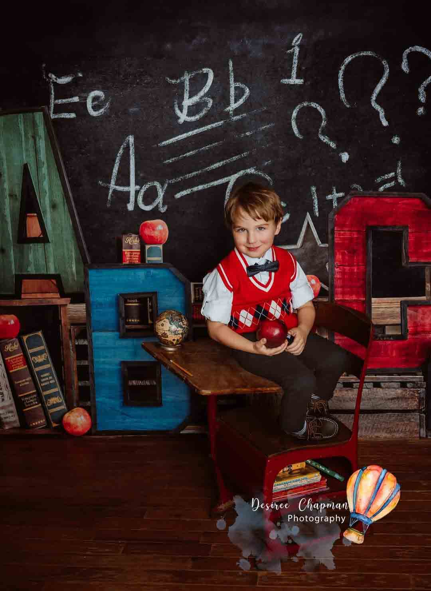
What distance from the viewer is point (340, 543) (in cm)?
222

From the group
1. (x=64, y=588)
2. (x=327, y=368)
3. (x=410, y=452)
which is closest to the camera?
(x=64, y=588)

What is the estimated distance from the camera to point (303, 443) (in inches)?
88.8

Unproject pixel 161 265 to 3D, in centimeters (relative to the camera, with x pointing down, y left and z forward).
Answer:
(-19, 34, 321)

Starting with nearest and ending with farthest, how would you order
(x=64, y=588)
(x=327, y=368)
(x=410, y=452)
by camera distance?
(x=64, y=588), (x=327, y=368), (x=410, y=452)

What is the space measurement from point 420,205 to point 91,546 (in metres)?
2.69

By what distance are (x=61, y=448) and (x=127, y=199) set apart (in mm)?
1642

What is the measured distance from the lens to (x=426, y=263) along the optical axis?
128 inches

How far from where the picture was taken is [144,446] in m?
3.22

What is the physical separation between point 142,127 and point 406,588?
2791 mm

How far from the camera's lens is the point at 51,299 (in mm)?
3365

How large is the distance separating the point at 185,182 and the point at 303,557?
2.20 meters

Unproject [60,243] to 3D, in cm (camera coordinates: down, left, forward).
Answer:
(-34, 102, 333)

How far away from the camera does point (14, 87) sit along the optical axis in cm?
321

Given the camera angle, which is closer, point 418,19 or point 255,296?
point 255,296

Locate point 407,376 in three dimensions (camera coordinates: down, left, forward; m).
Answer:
(0.53, -1.24, 3.29)

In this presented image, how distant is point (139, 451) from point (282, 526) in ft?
3.82

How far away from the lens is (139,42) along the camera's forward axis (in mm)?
3141

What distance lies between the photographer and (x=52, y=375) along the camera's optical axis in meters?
3.44

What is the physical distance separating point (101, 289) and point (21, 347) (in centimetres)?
71

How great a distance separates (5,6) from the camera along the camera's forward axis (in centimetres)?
315

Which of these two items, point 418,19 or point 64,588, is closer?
point 64,588

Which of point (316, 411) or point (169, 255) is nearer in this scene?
point (316, 411)
